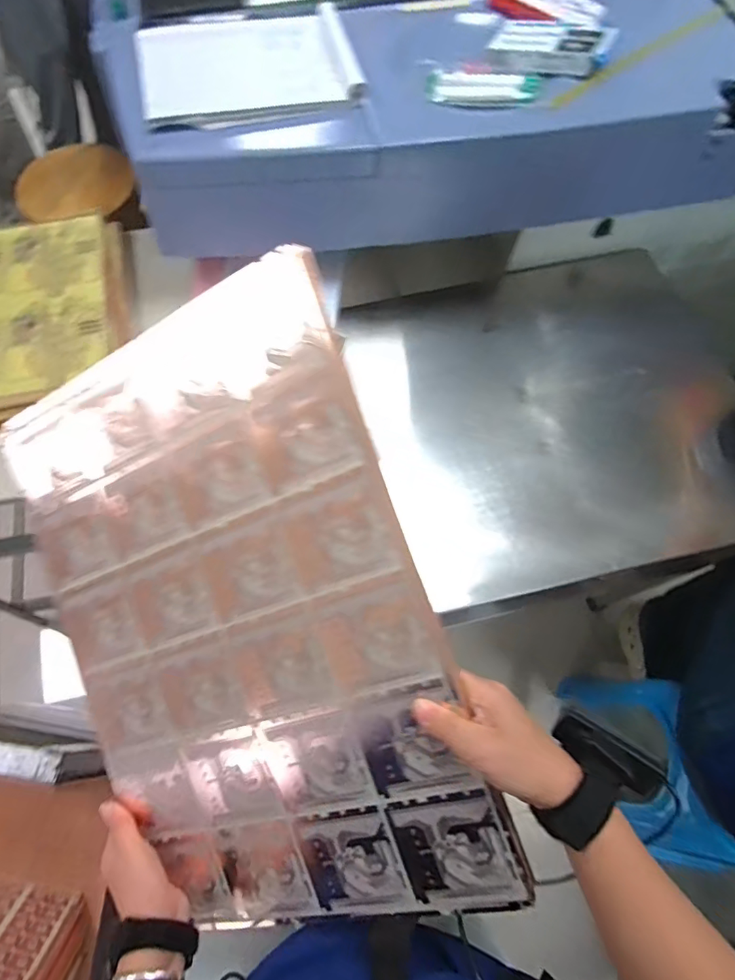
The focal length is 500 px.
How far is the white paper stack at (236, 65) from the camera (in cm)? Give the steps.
Endpoints: (139, 81), (355, 55)
Actual size: about 31.9 cm
Size in the image = sqrt((355 - 139)^2 + (81 - 55)^2) = 218 px
Depth = focal length * actual size / size in the image = 500 * 31.9 / 218 = 73.2 cm
